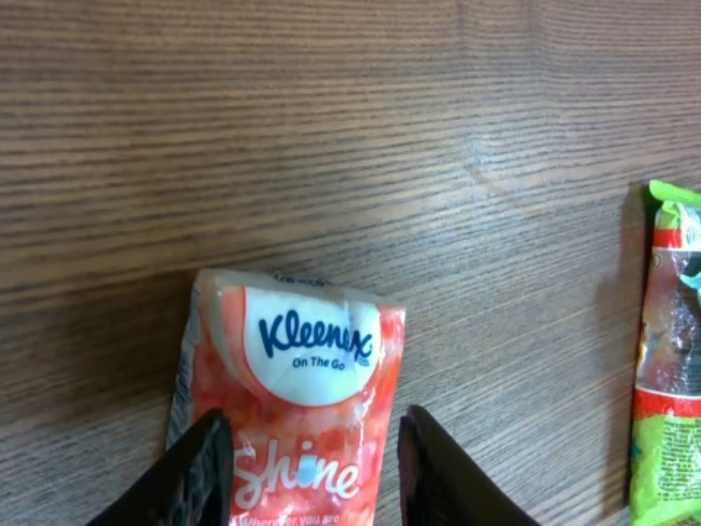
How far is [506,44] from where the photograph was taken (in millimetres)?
177

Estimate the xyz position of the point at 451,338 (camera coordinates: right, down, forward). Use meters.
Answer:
(0.036, 0.027, 0.171)

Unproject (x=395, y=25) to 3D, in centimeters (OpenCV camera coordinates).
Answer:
(1.4, -7.5, 15.1)

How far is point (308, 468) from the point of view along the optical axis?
0.318 ft

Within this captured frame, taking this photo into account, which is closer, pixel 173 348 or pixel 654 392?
pixel 173 348

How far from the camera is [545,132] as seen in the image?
191 millimetres

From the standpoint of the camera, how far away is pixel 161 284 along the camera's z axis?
0.118 meters

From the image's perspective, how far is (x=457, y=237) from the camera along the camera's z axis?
16.9 cm

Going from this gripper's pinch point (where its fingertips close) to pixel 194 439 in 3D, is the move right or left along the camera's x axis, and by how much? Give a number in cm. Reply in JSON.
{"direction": "left", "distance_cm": 1.8}

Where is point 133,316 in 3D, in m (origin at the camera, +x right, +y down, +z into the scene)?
(-0.054, 0.013, 0.114)

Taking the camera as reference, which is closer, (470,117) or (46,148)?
(46,148)

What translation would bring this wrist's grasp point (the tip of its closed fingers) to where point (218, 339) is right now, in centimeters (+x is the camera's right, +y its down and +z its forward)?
(-1.9, -1.8, 0.0)

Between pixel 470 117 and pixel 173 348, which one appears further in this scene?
pixel 470 117

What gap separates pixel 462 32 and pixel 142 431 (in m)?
0.161

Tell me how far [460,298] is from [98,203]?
0.120m

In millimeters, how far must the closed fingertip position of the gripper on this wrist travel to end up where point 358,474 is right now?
17

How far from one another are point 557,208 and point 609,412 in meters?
0.101

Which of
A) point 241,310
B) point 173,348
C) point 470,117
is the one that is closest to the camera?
point 241,310

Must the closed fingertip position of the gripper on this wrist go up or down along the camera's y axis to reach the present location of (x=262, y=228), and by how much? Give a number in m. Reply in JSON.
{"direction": "up", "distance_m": 0.044}

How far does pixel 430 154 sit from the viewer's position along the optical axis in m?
0.161

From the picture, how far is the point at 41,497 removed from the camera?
0.106 m

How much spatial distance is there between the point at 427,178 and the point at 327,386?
89 millimetres

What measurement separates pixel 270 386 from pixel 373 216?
7.2 cm

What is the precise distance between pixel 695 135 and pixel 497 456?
0.193 meters

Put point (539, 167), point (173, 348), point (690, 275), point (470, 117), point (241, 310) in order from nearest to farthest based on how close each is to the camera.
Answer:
point (241, 310), point (173, 348), point (470, 117), point (539, 167), point (690, 275)

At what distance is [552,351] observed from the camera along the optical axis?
0.200m

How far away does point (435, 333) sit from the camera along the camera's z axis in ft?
0.546
